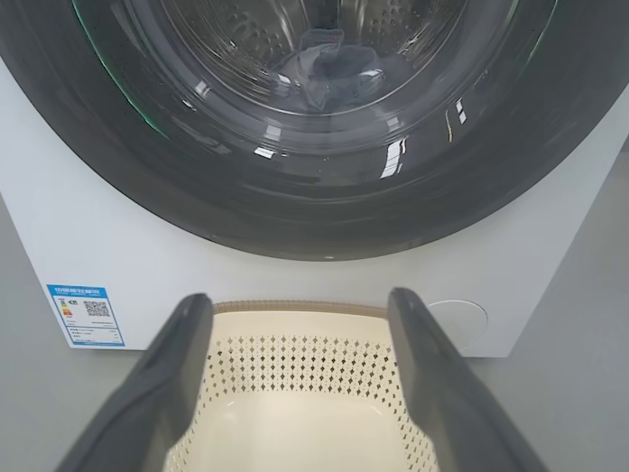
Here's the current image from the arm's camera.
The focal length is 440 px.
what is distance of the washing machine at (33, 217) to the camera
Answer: 41.2 centimeters
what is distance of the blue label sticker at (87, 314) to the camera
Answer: 49.5 centimeters
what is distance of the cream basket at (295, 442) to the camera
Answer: 48.7 centimeters
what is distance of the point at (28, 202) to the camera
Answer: 40.2 centimeters
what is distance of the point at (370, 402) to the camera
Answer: 52.0 centimeters
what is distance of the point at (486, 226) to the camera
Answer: 43.2 centimeters
